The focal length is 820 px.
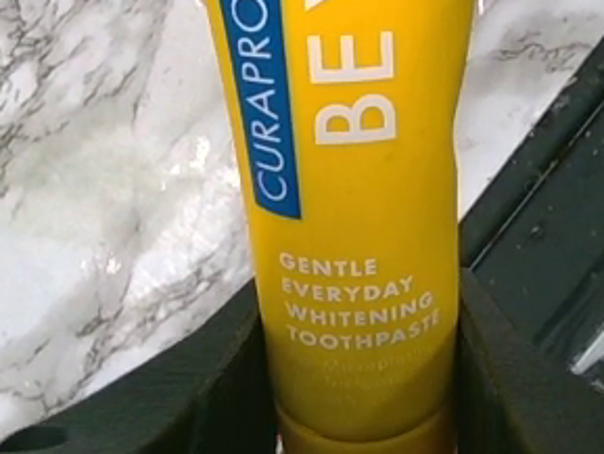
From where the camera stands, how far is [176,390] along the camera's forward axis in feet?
0.310

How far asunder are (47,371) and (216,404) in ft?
1.014

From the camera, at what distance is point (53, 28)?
37.6cm

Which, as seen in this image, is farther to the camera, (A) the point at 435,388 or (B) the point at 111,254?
(B) the point at 111,254

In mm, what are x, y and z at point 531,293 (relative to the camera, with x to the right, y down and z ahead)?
(101, 30, 353)

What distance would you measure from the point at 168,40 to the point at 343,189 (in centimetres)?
28.6

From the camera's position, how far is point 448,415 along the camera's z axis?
13.0cm

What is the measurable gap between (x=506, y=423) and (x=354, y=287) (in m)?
0.035

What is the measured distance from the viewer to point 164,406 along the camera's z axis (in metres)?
0.090

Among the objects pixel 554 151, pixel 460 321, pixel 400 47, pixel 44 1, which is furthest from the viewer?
pixel 44 1

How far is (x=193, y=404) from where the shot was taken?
0.090 m

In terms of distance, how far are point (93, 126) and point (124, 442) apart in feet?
1.033

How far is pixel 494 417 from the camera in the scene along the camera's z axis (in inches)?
3.33

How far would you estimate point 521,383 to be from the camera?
0.299 ft

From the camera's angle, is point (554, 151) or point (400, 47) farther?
point (554, 151)

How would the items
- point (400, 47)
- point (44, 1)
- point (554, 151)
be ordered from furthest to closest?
point (44, 1) → point (554, 151) → point (400, 47)

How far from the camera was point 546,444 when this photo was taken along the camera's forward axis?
0.072 metres

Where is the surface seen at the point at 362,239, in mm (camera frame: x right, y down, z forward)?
(8, 2, 105)

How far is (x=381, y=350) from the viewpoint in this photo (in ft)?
0.377

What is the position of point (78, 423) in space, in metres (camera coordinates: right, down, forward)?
(-0.022, 0.019, 0.086)

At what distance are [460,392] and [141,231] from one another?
27.0 centimetres

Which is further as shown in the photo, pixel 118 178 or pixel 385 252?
pixel 118 178

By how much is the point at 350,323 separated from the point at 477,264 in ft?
0.836
